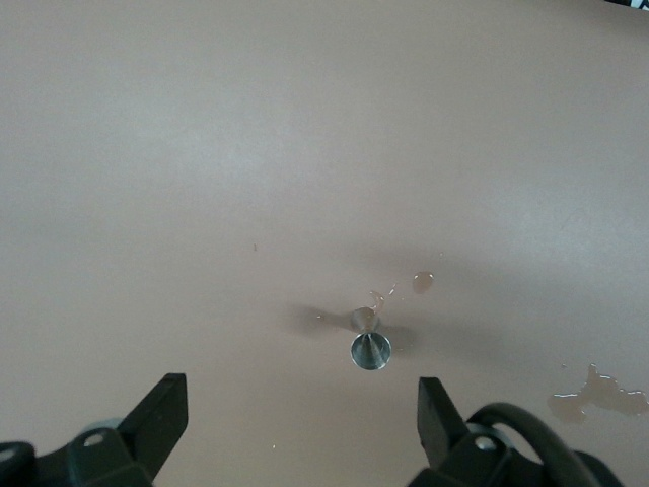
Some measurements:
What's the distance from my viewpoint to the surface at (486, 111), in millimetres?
~540 mm

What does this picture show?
A small shiny metal double-cone cup sits on a pale surface with spots of spilled liquid around it, and two black gripper fingers reach in from the bottom edge.

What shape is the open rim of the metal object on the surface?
Round, like a circle

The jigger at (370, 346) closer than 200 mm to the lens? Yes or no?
No

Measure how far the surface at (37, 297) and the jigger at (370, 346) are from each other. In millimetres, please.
~505 mm

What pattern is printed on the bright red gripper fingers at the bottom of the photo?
The gripper fingers are black, not bright red, and have no printed pattern.

